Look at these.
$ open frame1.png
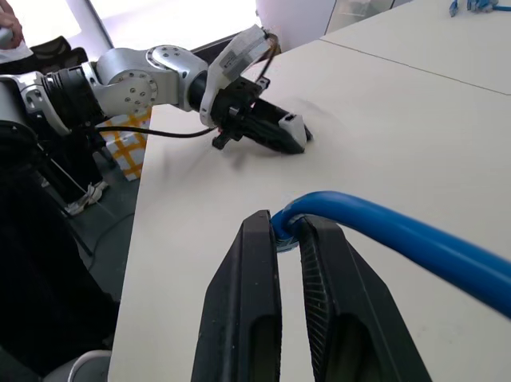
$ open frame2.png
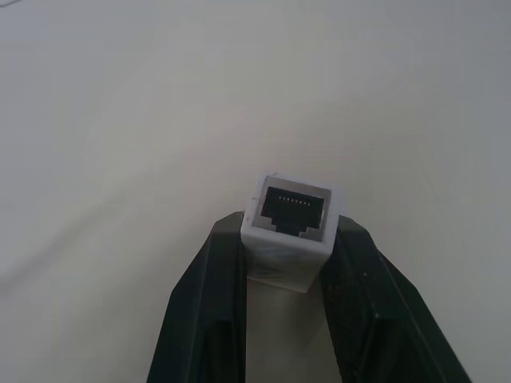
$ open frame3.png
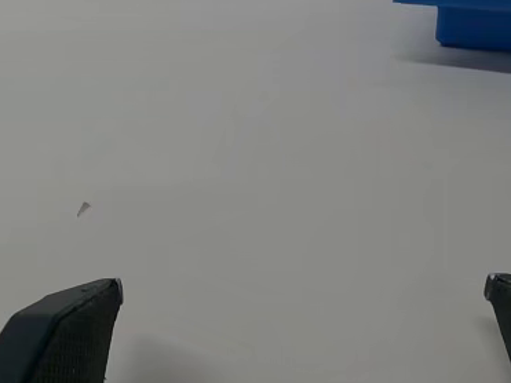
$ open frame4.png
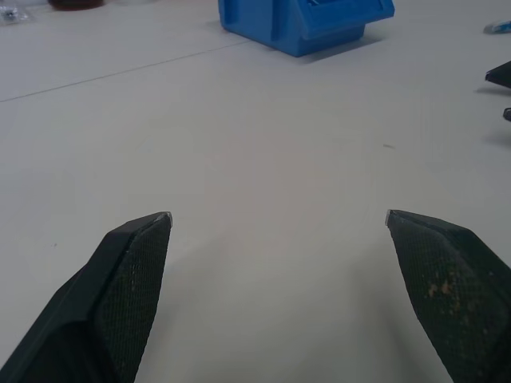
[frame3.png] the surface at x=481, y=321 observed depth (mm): 113
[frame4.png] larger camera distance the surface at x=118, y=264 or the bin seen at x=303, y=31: bin seen at x=303, y=31
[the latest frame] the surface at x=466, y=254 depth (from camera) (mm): 67
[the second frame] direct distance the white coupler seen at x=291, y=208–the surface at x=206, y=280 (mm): 26
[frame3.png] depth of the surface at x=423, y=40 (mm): 252
